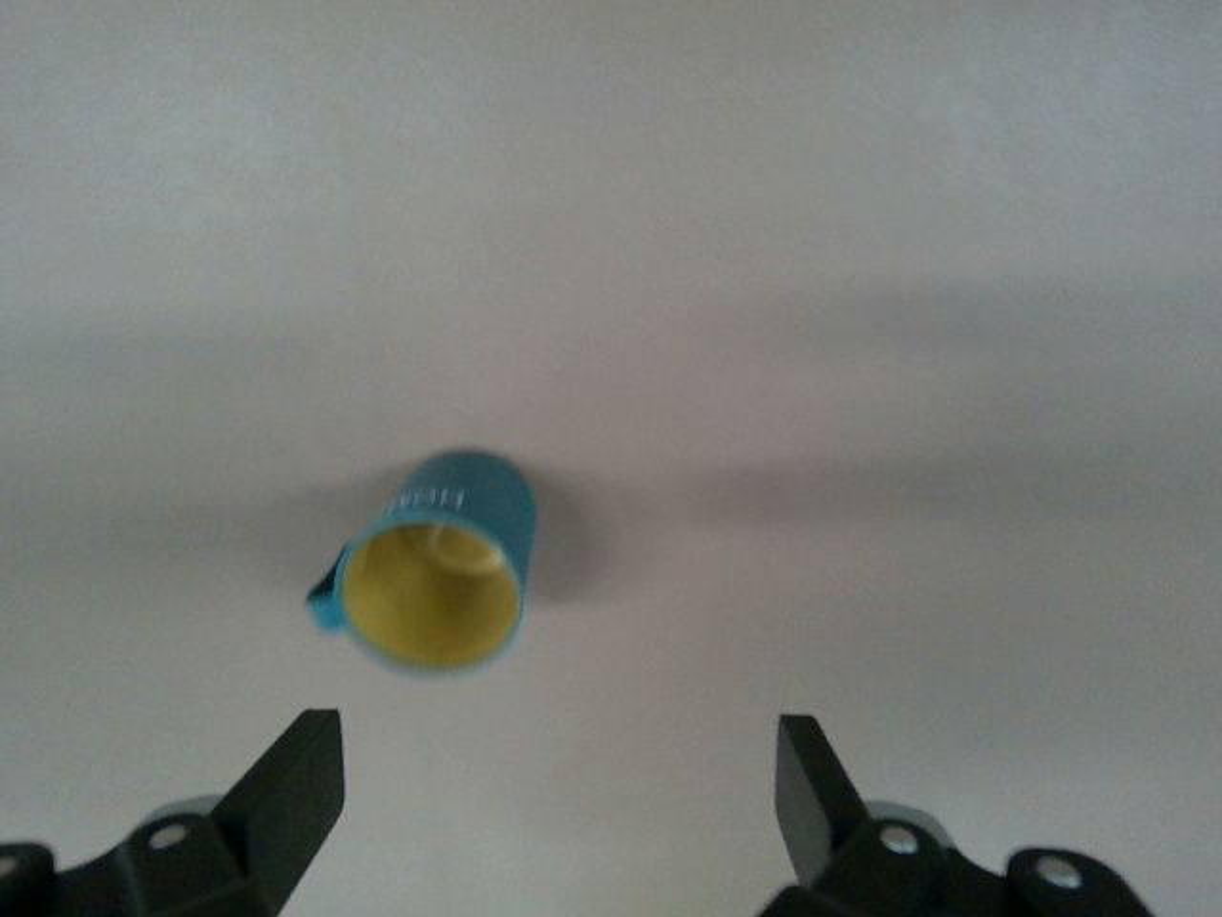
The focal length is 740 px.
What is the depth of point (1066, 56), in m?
0.33
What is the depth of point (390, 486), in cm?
40.2
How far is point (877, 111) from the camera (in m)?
0.34
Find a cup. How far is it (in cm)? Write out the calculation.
Pixel: (426, 587)
Edges: (375, 651), (527, 485)
Size in the image = sqrt((527 - 375)^2 + (651 - 485)^2) = 225 px
Real size ≈ 11.1 cm
Depth = focal length * real size / size in the image = 740 * 11.1 / 225 = 36.5 cm
